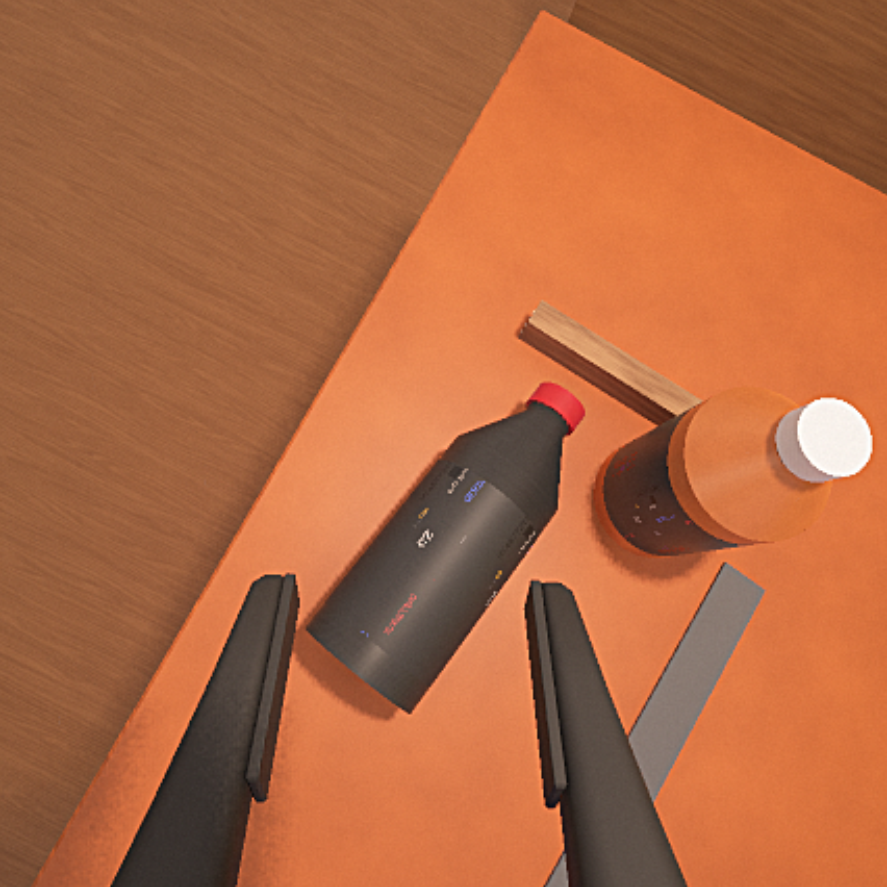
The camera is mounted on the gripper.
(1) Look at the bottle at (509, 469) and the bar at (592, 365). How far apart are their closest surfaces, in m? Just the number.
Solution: 0.03
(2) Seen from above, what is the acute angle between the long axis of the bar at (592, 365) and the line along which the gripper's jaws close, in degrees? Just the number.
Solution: 30
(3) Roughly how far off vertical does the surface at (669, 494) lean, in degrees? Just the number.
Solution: 0
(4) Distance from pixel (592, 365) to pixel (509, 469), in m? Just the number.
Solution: 0.10
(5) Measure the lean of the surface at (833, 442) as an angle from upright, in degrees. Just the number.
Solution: 90
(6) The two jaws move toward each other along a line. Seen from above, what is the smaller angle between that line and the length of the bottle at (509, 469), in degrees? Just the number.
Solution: 54
